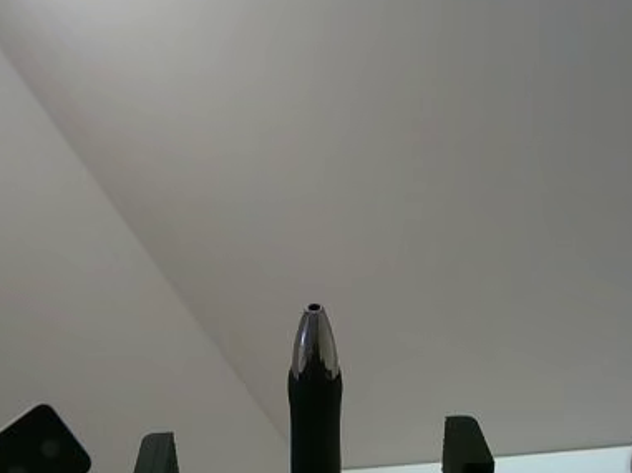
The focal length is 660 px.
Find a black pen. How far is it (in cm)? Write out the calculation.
Position in the image: (316, 382)
Endpoints: (291, 440), (339, 440)
Apparent size = 339 − 291 = 48 px
Actual size ≈ 1.1 cm
Depth = focal length × actual size / apparent size = 660 × 1.1 / 48 = 15.1 cm
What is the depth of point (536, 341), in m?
0.57
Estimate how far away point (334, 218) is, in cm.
66.1
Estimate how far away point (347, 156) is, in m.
0.61
